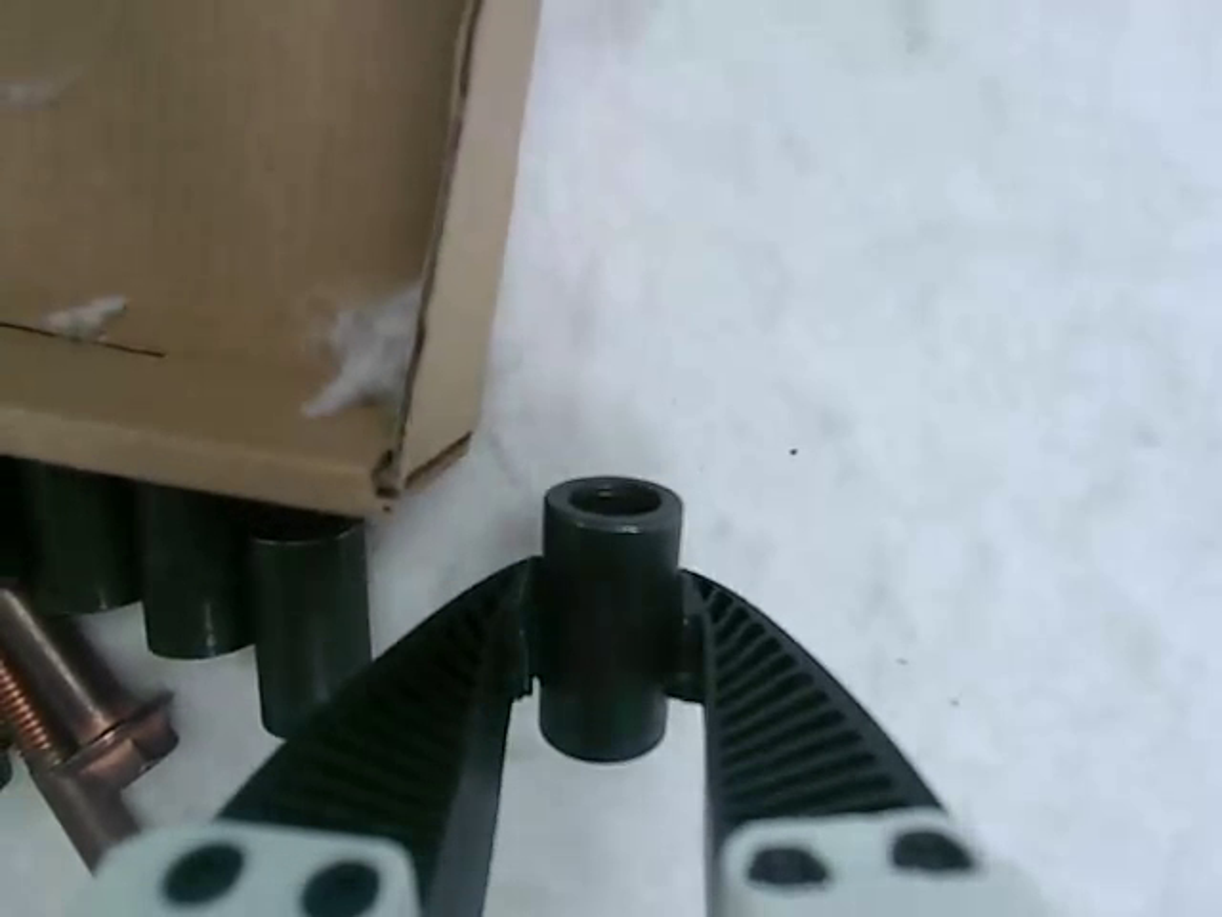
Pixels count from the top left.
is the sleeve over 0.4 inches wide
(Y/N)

Y.

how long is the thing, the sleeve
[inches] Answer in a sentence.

A ruler laid along the sleeve would read about 1.5 inches.

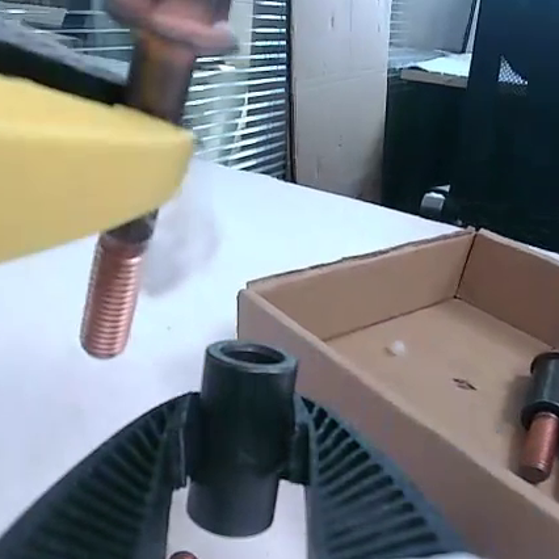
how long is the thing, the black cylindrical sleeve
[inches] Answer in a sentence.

A ruler laid along the black cylindrical sleeve would read about 1.6 inches.

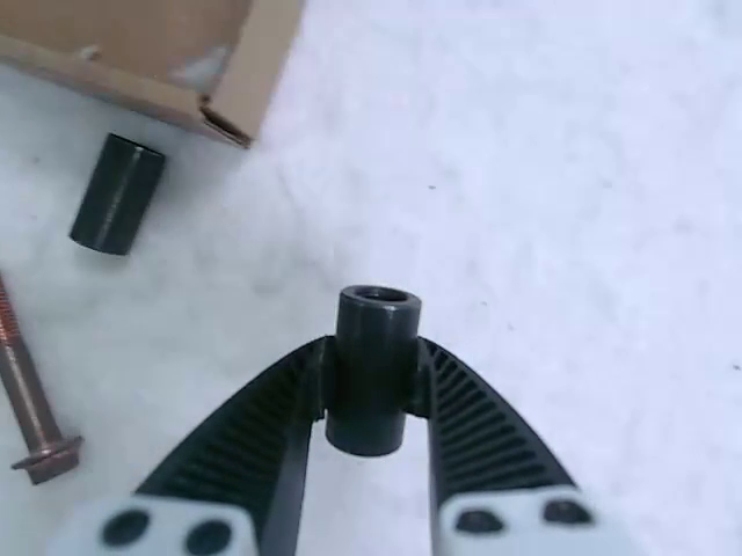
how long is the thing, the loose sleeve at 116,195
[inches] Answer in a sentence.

A ruler laid along the loose sleeve at 116,195 would read about 1.3 inches.

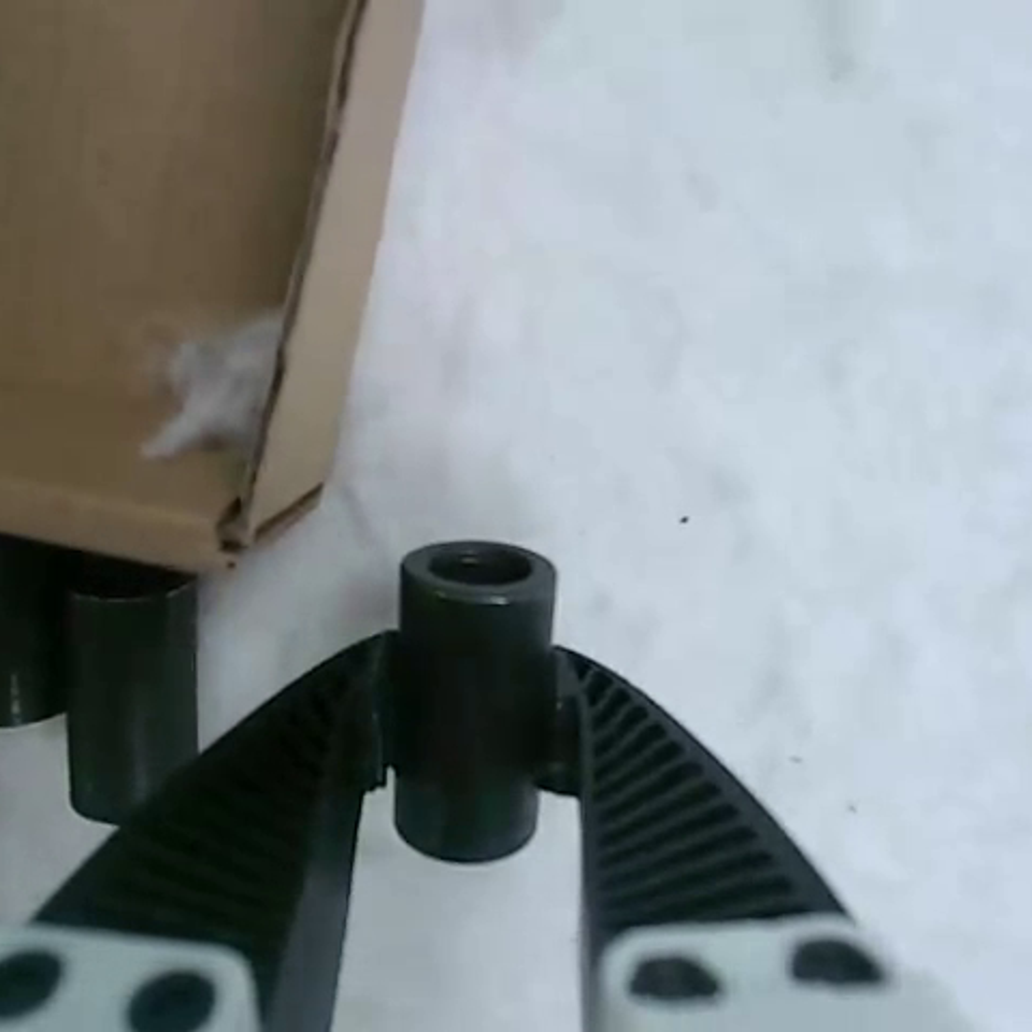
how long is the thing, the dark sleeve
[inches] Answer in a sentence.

A ruler laid along the dark sleeve would read about 1.5 inches.

